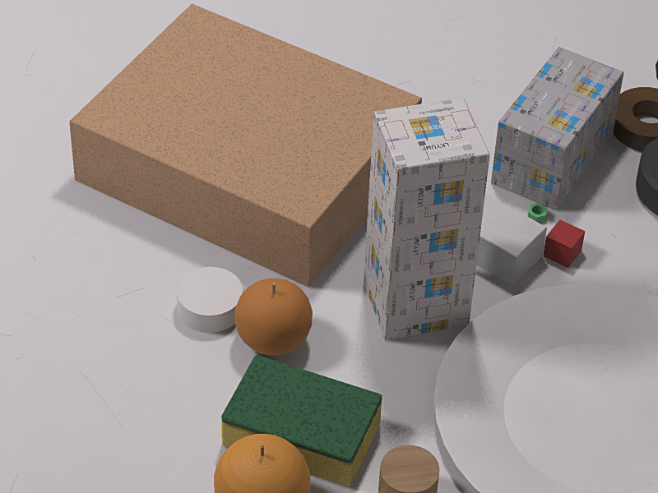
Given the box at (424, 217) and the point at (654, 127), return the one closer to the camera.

From the camera's viewpoint, the closer of the box at (424, 217) and the point at (654, 127) is the box at (424, 217).

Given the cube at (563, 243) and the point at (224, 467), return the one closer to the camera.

From the camera's viewpoint, the closer of the cube at (563, 243) and the point at (224, 467) is the point at (224, 467).

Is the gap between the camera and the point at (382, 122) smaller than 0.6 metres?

No

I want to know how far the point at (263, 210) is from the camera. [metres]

From the viewpoint of this photo, the point at (263, 210) is 1.59 metres away.

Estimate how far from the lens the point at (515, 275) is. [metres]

In camera coordinates, the point at (515, 275) has a depth of 1.63 metres.

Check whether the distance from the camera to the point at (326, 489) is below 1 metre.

No

